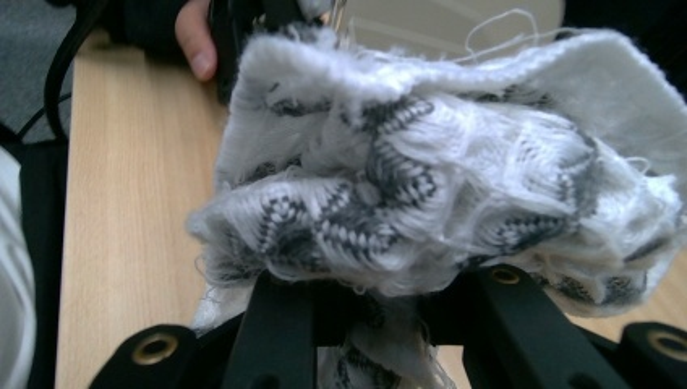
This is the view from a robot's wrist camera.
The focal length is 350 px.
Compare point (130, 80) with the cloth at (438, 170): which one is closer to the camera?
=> the cloth at (438, 170)
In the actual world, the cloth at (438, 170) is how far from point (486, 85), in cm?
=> 2.1 cm
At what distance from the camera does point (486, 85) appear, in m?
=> 0.065 m
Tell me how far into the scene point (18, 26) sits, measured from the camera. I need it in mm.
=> 1125 mm
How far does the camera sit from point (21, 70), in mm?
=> 1034 mm
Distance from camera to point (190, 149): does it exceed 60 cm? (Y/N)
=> N
